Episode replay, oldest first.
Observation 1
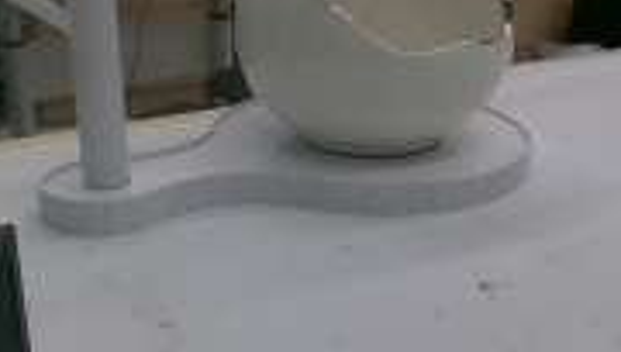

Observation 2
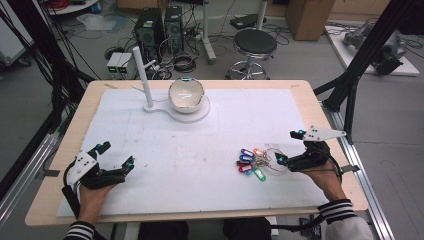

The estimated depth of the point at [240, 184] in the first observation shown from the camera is 34.3 cm.
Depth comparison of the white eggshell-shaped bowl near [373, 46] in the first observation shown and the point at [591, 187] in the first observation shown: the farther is the point at [591, 187] in the first observation shown.
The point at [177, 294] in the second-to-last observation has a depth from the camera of 26.7 cm.
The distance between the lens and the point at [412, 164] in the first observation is 35.7 cm.
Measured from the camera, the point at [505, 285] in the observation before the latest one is 27.7 cm away.
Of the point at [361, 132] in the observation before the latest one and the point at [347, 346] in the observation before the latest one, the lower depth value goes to the point at [347, 346] in the observation before the latest one.
